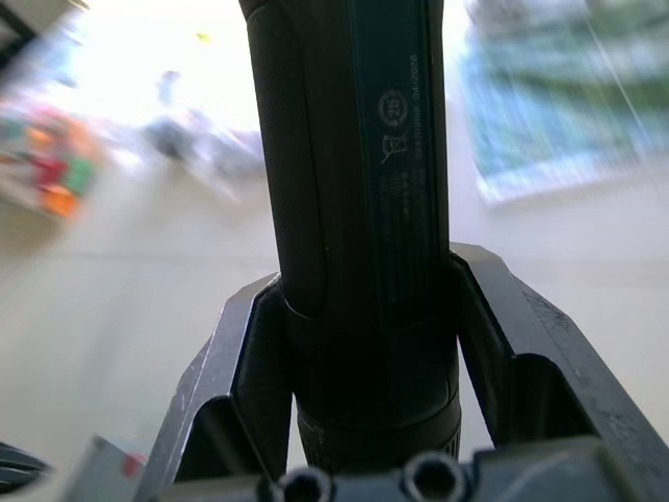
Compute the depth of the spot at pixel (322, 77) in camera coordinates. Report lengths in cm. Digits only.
6.2
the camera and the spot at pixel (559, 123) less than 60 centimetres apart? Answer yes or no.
Yes.
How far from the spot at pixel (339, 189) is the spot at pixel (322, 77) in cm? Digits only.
1.7
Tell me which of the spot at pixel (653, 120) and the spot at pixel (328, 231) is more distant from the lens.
spot at pixel (653, 120)
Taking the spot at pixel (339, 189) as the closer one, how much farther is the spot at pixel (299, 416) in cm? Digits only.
2.3
